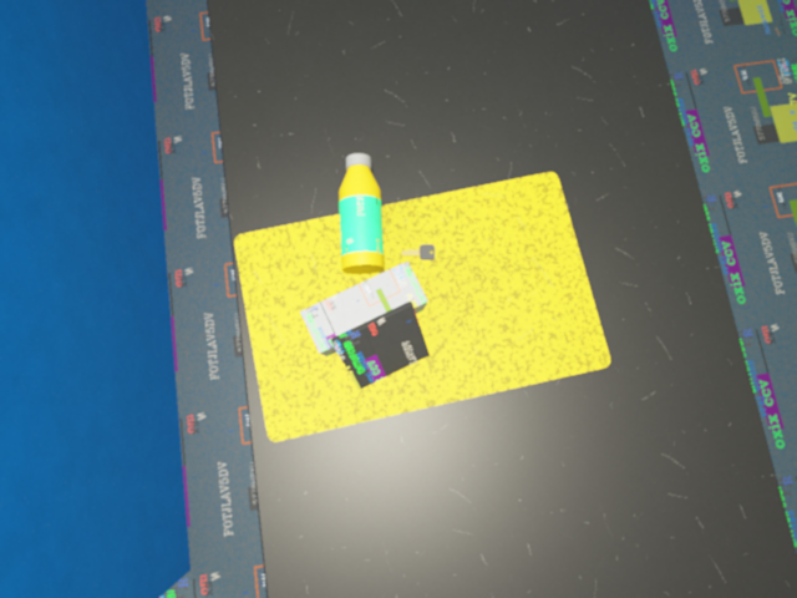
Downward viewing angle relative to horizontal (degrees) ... 80
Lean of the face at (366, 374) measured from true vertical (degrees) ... 35
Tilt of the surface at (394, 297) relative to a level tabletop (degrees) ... 0
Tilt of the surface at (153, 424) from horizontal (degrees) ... 90
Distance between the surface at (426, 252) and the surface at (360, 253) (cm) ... 9.2
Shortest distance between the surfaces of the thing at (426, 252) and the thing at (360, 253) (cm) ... 2.7
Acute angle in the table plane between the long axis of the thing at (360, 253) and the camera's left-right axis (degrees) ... 87
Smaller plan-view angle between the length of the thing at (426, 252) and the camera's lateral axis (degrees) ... 1
